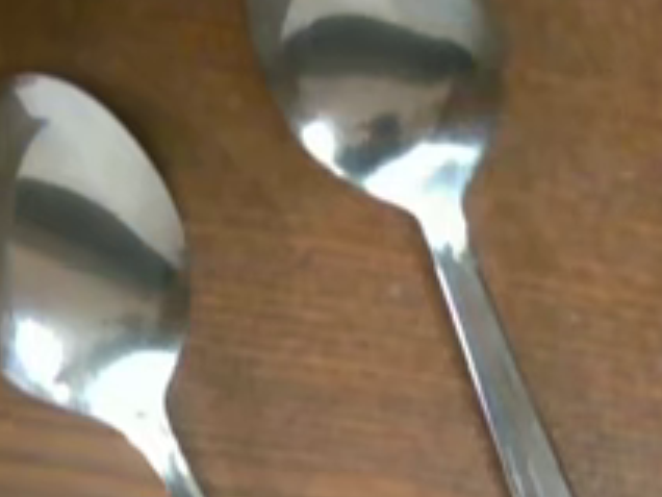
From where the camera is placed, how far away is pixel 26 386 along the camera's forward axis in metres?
0.19

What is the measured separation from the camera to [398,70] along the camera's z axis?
193 millimetres

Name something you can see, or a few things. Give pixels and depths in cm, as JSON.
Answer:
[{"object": "large spoon", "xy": [70, 235], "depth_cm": 18.8}]

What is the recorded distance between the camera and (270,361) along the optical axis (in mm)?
188

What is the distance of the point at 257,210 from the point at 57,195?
0.04m

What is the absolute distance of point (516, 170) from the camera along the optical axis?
19.3cm

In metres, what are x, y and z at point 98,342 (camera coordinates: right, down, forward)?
(-0.043, 0.017, 0.187)

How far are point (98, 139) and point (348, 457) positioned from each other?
2.95 inches

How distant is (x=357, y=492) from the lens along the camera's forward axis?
0.614ft

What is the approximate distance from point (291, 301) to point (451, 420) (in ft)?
0.12

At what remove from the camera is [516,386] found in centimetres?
19.0

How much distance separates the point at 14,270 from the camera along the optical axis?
0.19 metres

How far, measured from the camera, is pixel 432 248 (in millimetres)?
191

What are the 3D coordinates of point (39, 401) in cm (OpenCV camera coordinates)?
(-5.4, 2.8, 18.6)
